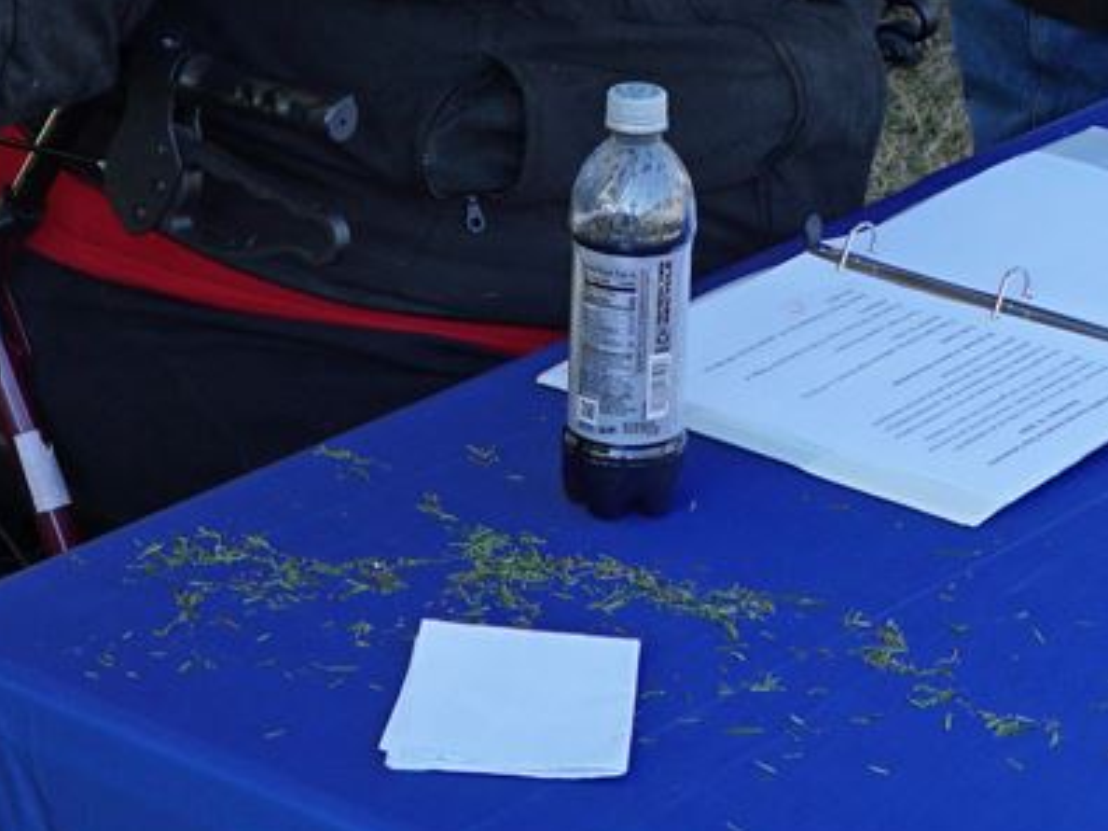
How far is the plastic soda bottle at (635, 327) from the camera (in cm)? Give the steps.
Opposite edges: (638, 83), (622, 517)
True size ≈ 26.9 cm
Size in pixels = √((638 - 622)² + (517 - 83)²) = 434 px
Focal length ≈ 3550 px
Depth = focal length · true size / size in pixels = 3550 · 26.9 / 434 = 220.0 cm
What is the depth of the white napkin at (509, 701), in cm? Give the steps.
Opposite edges: (394, 699), (635, 718)
True size ≈ 13.6 cm
Size in pixels = √((635 - 394)² + (718 - 699)²) = 242 px
Depth = focal length · true size / size in pixels = 3550 · 13.6 / 242 = 199.5 cm
